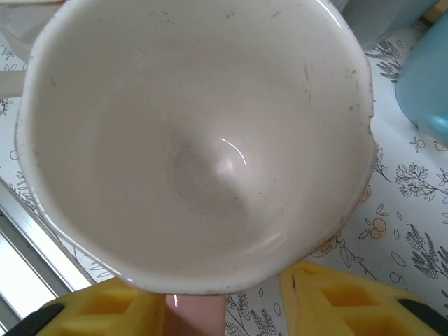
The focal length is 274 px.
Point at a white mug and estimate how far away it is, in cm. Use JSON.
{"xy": [196, 140], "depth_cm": 15.0}
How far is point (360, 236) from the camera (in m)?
0.17
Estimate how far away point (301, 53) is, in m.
0.08
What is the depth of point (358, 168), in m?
0.06
